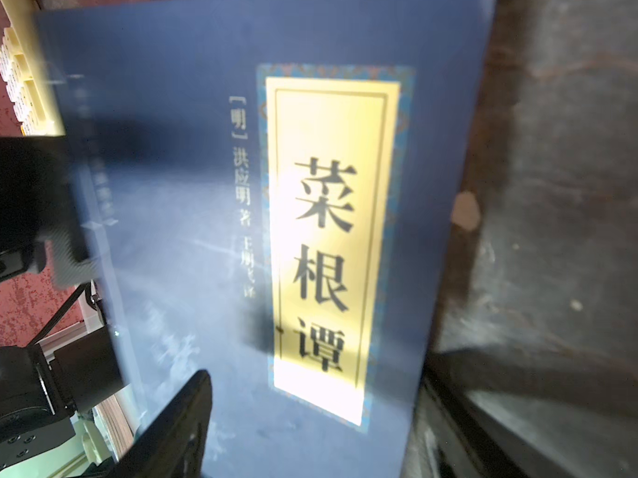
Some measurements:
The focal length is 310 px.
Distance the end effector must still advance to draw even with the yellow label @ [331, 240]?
~0.006 m
